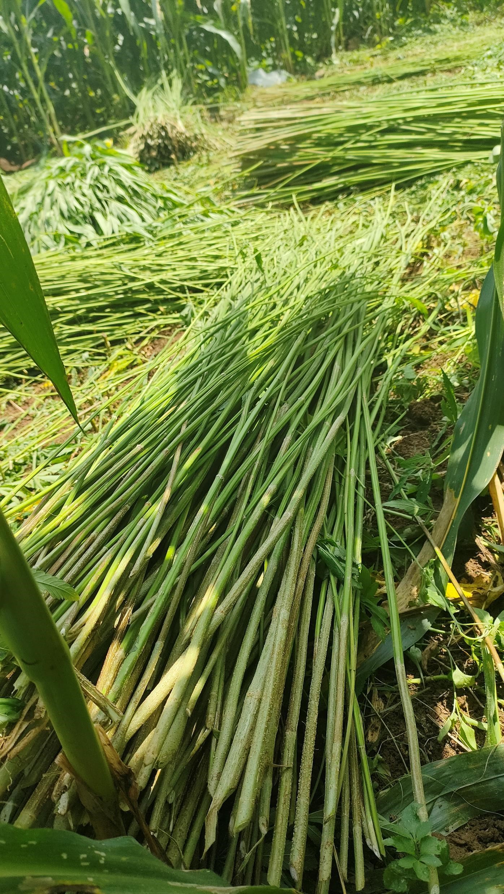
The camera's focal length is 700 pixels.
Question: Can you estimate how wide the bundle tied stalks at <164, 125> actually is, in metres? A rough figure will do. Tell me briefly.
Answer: Around 0.5 metres across.

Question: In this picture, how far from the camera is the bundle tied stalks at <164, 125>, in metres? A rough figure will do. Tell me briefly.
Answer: The camera is 4.8 metres from the bundle tied stalks at <164, 125>.

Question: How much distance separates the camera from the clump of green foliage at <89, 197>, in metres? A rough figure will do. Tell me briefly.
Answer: Around 3.5 metres.

